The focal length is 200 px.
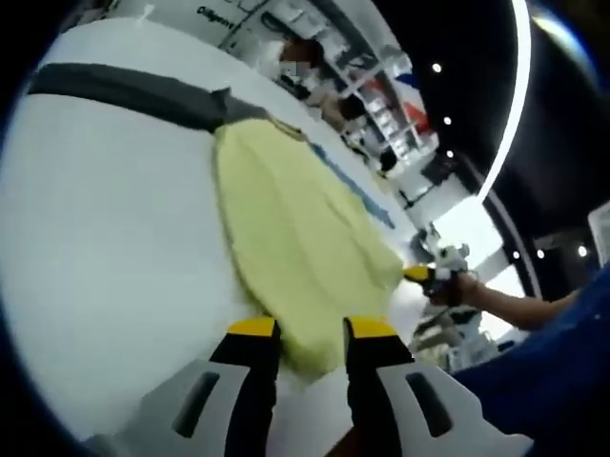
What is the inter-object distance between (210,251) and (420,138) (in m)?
5.311

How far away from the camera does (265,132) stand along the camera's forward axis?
301mm

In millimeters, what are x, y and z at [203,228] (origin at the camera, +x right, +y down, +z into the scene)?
(-73, 0, 126)

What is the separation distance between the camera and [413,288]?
452mm

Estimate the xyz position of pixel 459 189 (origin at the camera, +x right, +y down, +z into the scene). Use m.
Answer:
(4.165, -1.074, 4.428)

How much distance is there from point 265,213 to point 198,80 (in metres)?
0.309

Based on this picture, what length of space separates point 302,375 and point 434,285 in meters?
0.335

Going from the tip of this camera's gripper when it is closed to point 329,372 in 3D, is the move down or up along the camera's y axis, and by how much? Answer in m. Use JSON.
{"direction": "down", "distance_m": 0.061}

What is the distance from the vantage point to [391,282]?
30.5 cm

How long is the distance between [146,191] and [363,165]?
4.337 feet

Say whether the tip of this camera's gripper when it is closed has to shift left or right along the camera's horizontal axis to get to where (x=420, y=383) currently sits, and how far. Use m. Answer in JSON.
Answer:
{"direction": "right", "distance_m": 0.042}

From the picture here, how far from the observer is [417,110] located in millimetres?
3544

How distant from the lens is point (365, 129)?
3553mm

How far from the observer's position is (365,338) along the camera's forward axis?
8.0 cm

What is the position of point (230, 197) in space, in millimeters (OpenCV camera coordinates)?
(-66, -26, 156)

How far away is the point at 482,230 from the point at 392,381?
233.09 inches

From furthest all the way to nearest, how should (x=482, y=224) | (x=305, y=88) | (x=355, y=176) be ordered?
1. (x=482, y=224)
2. (x=305, y=88)
3. (x=355, y=176)

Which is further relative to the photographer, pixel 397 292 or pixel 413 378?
pixel 397 292

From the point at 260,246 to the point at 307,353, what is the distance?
8.8cm

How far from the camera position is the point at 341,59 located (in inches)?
87.07

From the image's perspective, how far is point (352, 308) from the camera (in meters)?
0.197

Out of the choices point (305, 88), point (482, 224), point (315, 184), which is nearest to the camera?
point (315, 184)

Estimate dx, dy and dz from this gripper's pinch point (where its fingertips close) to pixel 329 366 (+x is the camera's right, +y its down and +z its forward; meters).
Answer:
(0.017, 0.055, 0.005)

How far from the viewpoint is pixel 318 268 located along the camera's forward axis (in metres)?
0.197

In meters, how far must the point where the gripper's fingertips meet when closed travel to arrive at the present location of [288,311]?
0.018

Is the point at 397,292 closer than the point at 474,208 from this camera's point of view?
Yes

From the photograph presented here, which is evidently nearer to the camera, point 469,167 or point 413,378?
point 413,378
